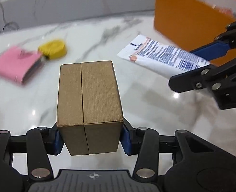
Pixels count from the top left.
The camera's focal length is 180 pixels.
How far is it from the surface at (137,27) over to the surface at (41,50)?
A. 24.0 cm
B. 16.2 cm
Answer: A
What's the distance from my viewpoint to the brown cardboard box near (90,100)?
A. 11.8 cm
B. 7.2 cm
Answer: A
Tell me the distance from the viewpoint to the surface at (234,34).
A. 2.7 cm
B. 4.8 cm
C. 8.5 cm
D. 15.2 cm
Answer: D
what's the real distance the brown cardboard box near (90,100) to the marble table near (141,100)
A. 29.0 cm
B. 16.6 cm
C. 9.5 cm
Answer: B
